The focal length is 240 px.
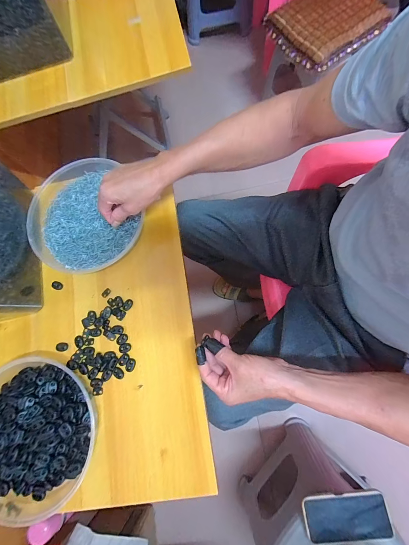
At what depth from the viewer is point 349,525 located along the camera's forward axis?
502 millimetres

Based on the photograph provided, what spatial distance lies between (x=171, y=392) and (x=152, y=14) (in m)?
0.864

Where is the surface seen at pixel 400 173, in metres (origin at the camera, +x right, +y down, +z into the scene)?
(0.205, -0.103, 0.254)

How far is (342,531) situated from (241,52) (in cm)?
174.2

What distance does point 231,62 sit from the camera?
113.5cm

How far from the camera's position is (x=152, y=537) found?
2.670 feet

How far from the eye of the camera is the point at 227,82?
1.141 metres

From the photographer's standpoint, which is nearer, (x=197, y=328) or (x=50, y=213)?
(x=50, y=213)

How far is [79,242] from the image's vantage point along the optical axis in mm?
463

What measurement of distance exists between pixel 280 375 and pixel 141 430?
0.251 metres

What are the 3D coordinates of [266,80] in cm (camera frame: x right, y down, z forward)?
(27.9, -86.2, 109.2)

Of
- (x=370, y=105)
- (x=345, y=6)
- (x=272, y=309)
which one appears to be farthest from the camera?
(x=345, y=6)

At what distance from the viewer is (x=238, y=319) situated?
903 millimetres

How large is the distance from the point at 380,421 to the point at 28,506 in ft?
1.831

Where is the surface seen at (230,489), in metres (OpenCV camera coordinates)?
(0.094, 0.787, 0.880)

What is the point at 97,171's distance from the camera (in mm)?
499

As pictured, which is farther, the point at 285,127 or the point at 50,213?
the point at 50,213

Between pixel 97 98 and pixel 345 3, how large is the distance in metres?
0.818

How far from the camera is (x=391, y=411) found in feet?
1.006

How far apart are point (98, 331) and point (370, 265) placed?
45.5 cm

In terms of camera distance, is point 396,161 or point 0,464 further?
point 0,464

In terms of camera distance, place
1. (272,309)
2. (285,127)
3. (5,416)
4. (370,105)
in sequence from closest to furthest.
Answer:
(370,105) → (285,127) → (5,416) → (272,309)

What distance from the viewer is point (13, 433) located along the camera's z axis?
0.386 metres
